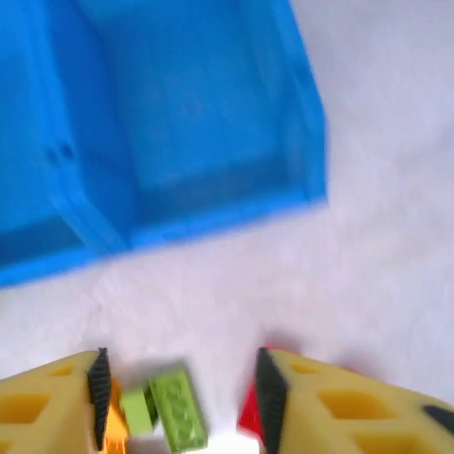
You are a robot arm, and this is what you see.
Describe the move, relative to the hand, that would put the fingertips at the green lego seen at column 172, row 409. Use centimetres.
0.4 cm to the left, 19.4 cm down and 13.9 cm forward, gripper frame.
